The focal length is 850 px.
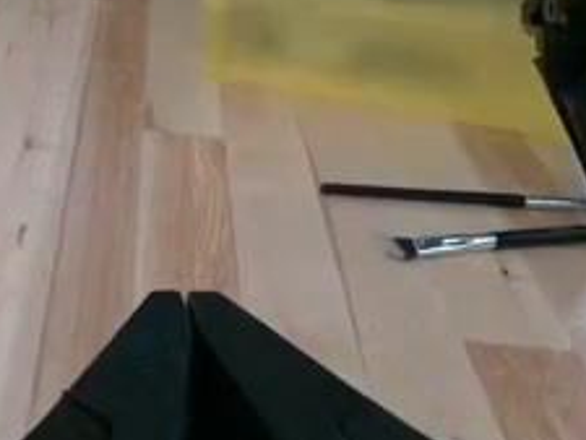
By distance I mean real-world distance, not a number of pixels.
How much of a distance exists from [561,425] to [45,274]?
201 mm

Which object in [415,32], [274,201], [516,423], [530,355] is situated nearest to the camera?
[516,423]

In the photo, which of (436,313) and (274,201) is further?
(274,201)

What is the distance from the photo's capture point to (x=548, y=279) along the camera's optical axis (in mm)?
408

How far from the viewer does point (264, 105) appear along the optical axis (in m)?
0.502

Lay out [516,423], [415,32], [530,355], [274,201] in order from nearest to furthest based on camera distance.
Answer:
[516,423] → [530,355] → [274,201] → [415,32]

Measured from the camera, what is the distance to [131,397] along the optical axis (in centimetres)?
7.4

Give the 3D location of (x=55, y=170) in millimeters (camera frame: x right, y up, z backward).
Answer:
(-116, 24, -399)

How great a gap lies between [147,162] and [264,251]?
0.278 feet

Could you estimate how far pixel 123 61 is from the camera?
1.703 ft

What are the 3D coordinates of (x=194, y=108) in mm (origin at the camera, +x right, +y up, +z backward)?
(-58, 64, -482)

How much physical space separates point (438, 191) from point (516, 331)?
3.98 inches

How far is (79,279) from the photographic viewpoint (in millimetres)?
337

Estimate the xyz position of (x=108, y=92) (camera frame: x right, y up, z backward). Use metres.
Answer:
(-0.107, 0.074, -0.478)

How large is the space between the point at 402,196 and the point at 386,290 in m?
0.079

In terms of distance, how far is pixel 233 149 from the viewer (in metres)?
0.451

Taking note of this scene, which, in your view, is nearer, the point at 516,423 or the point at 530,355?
the point at 516,423

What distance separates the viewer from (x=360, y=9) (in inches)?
19.92

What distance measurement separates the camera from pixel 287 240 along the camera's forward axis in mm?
391

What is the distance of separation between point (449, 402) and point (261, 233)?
11.3cm

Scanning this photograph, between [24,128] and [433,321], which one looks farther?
[24,128]

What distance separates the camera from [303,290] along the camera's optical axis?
14.34 inches

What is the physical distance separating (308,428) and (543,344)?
0.315 metres
